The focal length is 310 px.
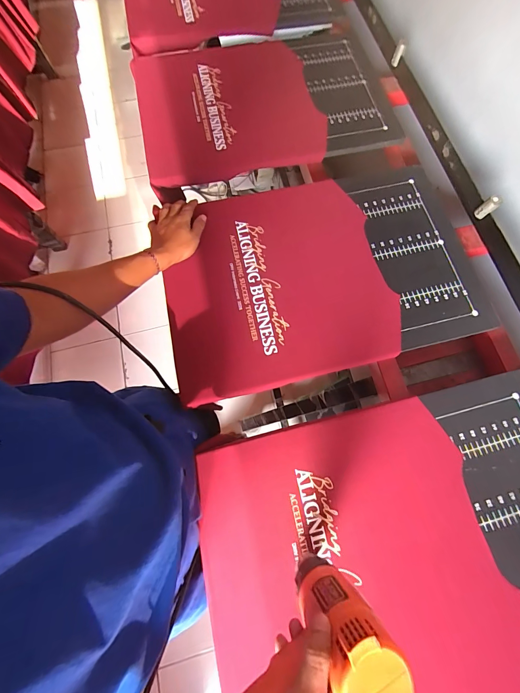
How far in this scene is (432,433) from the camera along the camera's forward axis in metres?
0.512

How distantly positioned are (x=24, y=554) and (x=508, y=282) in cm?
79.8

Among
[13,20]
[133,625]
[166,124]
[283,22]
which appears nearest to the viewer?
[133,625]

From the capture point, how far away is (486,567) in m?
0.474

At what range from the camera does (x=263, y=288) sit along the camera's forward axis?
0.584m

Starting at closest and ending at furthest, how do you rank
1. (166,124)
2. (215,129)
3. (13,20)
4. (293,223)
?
(293,223) → (215,129) → (166,124) → (13,20)

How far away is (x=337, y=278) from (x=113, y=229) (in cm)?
163.0

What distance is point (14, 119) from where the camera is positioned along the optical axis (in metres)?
1.160

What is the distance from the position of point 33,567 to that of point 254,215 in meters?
0.585

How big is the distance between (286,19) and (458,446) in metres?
1.182

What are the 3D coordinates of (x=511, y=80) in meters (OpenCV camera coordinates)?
(0.519, -0.550, 0.550)

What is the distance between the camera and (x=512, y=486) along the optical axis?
494 mm

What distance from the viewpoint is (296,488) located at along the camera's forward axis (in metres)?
0.504

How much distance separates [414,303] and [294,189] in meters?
0.343

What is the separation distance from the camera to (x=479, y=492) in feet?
1.622

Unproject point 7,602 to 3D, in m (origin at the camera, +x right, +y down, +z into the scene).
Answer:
(-0.155, 0.155, 0.222)

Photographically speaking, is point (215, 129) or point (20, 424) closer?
point (20, 424)

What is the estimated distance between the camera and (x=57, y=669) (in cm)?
23.6

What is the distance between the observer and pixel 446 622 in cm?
46.8

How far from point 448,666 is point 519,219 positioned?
82.0 centimetres

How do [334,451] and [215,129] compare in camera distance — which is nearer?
[334,451]

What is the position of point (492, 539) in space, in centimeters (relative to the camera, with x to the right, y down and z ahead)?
(35.5, 28.5, 48.2)

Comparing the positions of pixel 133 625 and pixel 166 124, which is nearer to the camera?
pixel 133 625
